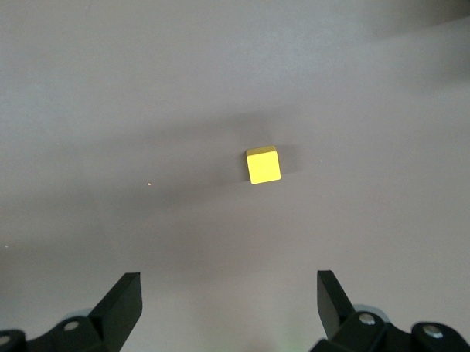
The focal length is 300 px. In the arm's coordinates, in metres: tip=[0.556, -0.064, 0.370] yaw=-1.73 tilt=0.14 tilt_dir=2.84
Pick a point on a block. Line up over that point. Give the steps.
Block: pixel (263, 166)
Where the gripper would land: (245, 147)
Offset right in the image ≈ 0.030 m
Offset up in the image ≈ -0.022 m
Image right, in the arm's axes = (cos(yaw), sin(yaw)) = (cos(-1.73), sin(-1.73)) = (-0.159, -0.987)
Image up, in the arm's axes = (-sin(yaw), cos(yaw)) = (0.987, -0.159)
Move = offset right × image right + offset up × image up = 0.030 × (-0.159, -0.987) + (-0.022) × (0.987, -0.159) = (-0.026, -0.026) m
New position = tip + move = (0.556, -0.064) + (-0.026, -0.026) = (0.530, -0.090) m
Length of the move = √((-0.026)² + (-0.026)²) = 0.037 m
Already lined up (within 0.02 m)? 0.037 ≥ 0.02, so no
